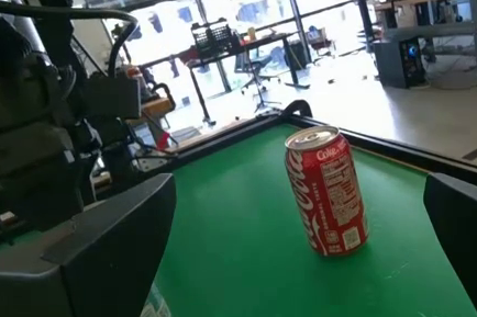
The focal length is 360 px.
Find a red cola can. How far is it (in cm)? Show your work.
Pixel: (328, 205)
Edges: (310, 127), (342, 255)
Span in pixels = sqrt((342 - 310)^2 + (255 - 127)^2) = 132 px
True span ≈ 12.7 cm
Distance = focal length * true span / span in pixels = 360 * 12.7 / 132 = 34.6 cm
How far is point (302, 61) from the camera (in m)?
4.535
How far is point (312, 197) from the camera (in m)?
0.330
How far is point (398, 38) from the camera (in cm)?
336.4
